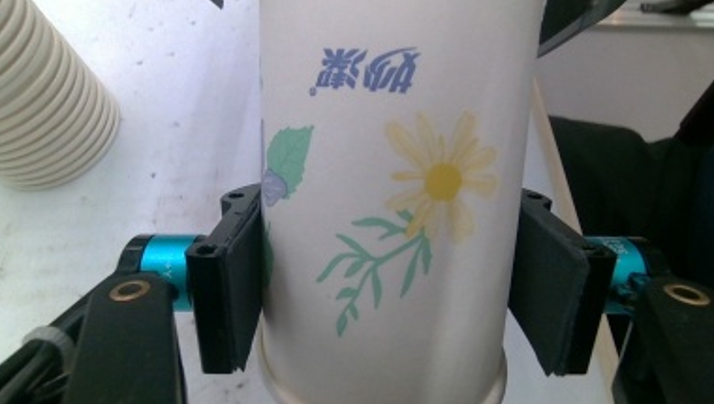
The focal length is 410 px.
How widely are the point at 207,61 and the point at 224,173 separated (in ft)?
0.271

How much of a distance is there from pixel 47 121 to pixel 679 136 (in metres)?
0.488

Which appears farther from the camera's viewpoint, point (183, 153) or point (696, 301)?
point (183, 153)

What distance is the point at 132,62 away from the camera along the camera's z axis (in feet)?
0.800

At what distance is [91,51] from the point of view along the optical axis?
0.249 meters

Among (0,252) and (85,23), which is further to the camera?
(85,23)

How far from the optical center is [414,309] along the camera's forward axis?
0.247ft

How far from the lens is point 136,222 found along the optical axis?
0.194 metres

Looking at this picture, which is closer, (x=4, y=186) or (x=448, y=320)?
(x=448, y=320)

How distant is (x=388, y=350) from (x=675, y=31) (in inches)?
48.37

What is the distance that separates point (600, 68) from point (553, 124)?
2.433 feet

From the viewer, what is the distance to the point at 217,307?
74mm

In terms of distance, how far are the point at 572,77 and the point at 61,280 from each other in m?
1.000

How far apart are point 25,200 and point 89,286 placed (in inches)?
2.58

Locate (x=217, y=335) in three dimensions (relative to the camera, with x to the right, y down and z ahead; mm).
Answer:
(-26, 25, 75)

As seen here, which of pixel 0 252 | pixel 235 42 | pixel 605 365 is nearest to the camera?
pixel 605 365

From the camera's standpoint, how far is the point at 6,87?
0.159m

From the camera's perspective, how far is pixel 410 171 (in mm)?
70

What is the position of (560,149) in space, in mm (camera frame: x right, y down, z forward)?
(152, -39, 310)

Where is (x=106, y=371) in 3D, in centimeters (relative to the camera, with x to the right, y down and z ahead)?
(-3.2, 2.2, 5.0)

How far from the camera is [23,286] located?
18.0 cm

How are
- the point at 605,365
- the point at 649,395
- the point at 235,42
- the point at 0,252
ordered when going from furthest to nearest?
the point at 235,42 > the point at 0,252 > the point at 605,365 > the point at 649,395

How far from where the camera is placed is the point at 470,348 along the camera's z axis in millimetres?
80
